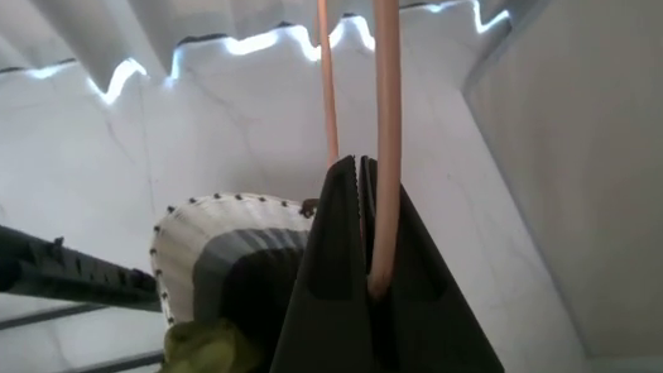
Not the pixel distance, the real one: how far is the surface at (52, 170) from the surface at (265, 55), in mm? Number only.
Answer:
648
What is the direct line distance between the surface at (186, 254) and the surface at (130, 252), in mm? Number only.
Answer:
427
Estimate, in the real 3D scene, the distance from the surface at (595, 149) to the surface at (625, 286). [mm] Number only.
Answer:
293
For this image, determine the depth of the surface at (130, 252). [mm] Number only.
Answer:
982
I want the one farther from the camera, the surface at (265, 55) or the surface at (52, 170).
Answer:
surface at (265, 55)
When you look at this photo, can you tell me which of the two, the surface at (625, 286) or the surface at (186, 254), is positioned farther away from the camera that took it?
Answer:
surface at (625, 286)
what depth is the surface at (590, 53) at
[mm] Number only.
Answer:
823
depth from camera for the surface at (595, 149)
[mm] Number only.
Answer:
856
